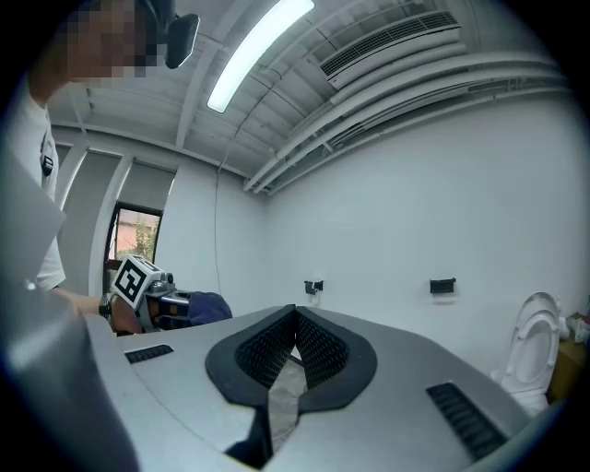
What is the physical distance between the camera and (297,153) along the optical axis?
1.435 m

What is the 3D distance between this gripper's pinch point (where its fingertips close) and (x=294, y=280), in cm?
159.1

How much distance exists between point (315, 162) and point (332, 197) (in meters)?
0.545

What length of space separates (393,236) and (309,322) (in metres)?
1.154

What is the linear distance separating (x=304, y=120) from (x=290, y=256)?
159.8 cm

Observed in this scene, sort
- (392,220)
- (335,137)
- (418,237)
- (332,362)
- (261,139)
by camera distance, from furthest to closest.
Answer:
(261,139) → (335,137) → (392,220) → (418,237) → (332,362)

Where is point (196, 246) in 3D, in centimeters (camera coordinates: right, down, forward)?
(-122.3, 11.4, 146.2)

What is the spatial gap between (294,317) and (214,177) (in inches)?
88.30

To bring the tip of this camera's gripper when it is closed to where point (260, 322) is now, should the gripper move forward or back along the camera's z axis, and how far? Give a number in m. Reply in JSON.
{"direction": "back", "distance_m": 0.025}

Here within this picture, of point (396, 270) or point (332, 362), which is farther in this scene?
point (396, 270)

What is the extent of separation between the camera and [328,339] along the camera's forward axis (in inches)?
2.73

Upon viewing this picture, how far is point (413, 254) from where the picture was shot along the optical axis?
0.843m

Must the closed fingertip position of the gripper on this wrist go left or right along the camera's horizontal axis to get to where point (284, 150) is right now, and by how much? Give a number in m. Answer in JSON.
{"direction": "left", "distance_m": 0.143}

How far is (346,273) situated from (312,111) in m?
1.749

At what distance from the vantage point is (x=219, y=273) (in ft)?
5.266

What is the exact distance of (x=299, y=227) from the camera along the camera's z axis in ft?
5.656

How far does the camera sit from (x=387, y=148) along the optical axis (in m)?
1.059

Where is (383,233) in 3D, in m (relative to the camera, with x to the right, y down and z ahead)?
(0.689, -0.029, 1.031)

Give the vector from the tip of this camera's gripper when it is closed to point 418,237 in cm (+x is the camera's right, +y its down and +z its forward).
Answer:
(88.7, -5.2, 73.1)

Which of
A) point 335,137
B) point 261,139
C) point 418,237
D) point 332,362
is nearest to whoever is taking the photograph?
point 332,362

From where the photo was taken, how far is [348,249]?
1232 mm

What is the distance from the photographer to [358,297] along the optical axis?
1082 millimetres

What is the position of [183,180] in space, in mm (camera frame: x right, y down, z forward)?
(-1482, -740, 1431)

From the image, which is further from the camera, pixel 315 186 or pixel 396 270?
pixel 315 186

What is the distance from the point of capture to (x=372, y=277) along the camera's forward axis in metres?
1.031

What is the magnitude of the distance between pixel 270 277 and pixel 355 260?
4.158 ft

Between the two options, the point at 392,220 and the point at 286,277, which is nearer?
the point at 392,220
